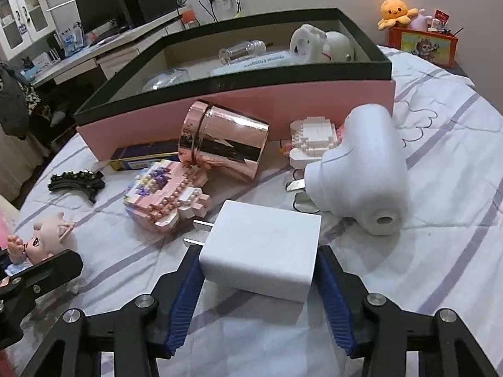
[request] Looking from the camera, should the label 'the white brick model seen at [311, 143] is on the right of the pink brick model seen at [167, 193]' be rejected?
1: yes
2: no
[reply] 2: no
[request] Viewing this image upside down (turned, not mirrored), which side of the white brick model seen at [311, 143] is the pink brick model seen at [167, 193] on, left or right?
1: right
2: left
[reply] 1: right
